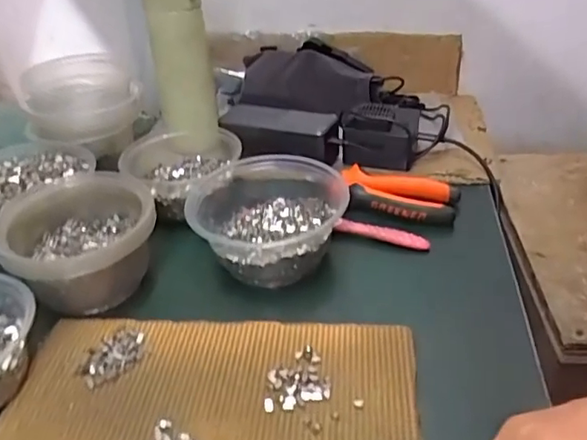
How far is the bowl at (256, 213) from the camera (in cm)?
51.2
